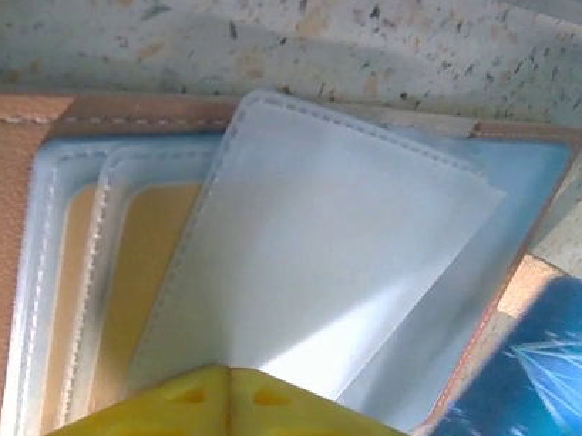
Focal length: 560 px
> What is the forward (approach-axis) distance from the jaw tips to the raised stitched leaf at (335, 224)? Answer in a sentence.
The approach-axis offset between the TCP and the raised stitched leaf at (335, 224) is 2.0 cm.
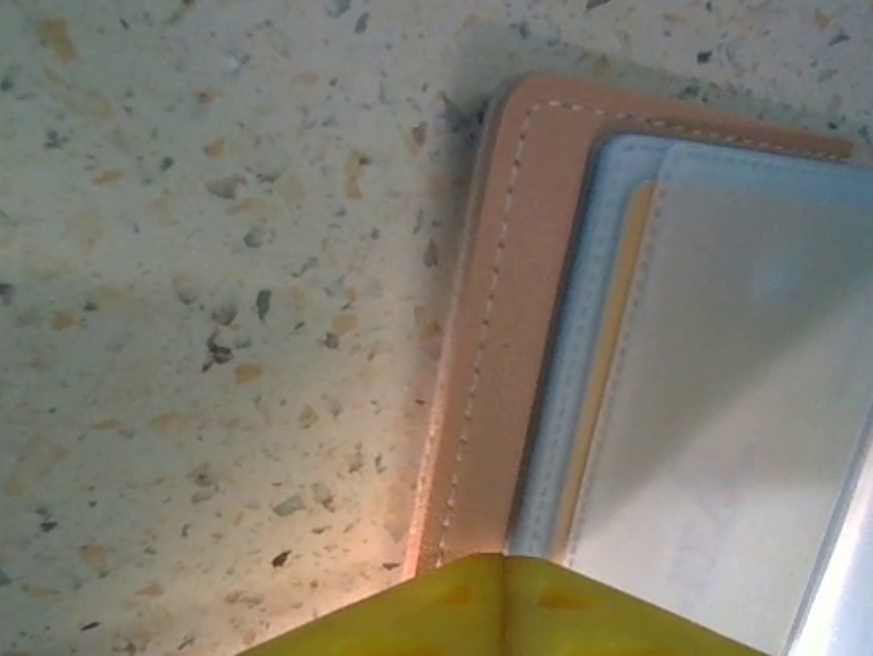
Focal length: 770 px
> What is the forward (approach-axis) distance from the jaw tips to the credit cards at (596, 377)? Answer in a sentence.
The approach-axis offset between the TCP and the credit cards at (596, 377) is 1.3 cm.
